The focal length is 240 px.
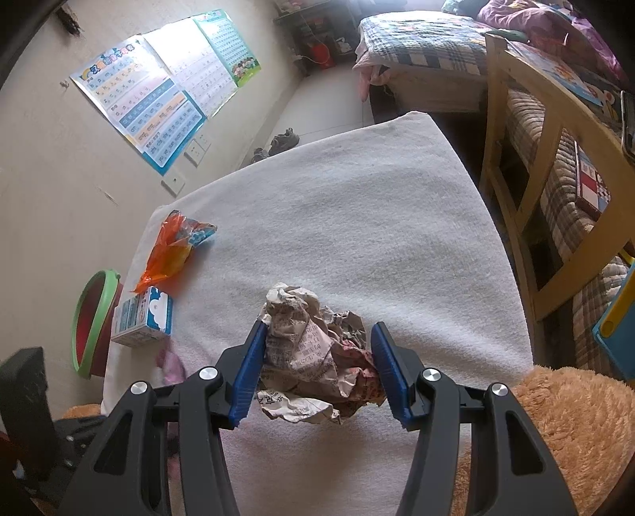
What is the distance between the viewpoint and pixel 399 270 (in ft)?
0.583

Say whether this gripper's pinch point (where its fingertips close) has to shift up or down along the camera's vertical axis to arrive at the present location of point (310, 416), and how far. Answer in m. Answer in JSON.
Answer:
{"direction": "down", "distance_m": 0.021}

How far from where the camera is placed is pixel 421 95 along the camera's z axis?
1.295 ft

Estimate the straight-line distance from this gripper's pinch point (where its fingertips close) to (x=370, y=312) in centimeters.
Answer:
5.3

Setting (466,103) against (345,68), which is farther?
(345,68)

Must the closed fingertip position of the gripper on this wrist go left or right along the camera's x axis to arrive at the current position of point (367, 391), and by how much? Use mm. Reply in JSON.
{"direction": "right", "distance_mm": 20}

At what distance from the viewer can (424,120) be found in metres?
0.251

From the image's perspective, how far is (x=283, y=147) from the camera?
1.124 m

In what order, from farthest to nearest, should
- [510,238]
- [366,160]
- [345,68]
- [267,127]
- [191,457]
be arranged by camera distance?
[345,68]
[267,127]
[510,238]
[366,160]
[191,457]

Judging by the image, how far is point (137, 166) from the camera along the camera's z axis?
0.596 m

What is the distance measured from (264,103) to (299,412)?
1.659 meters

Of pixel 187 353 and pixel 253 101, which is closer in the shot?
pixel 187 353

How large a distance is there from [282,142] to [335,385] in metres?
1.240

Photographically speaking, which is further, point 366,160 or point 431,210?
point 366,160

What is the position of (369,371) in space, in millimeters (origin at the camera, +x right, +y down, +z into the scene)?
(22, 44, 96)

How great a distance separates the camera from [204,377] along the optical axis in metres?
0.070

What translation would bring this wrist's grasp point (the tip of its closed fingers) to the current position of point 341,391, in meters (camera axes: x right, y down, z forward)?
(0.008, 0.013, -0.041)

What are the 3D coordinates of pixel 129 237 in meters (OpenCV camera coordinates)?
(-0.593, -0.094, 0.594)

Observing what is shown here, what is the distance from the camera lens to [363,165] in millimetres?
246

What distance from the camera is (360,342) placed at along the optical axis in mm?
111

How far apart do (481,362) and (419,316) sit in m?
0.056

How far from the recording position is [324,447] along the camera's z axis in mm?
135

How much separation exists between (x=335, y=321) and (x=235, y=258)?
0.579ft

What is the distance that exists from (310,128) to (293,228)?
47.06 inches

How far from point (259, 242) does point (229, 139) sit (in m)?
1.050

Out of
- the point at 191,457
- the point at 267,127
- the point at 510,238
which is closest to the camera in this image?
the point at 191,457

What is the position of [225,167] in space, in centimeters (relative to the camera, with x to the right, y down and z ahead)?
(-43.2, -46.3, 101.1)
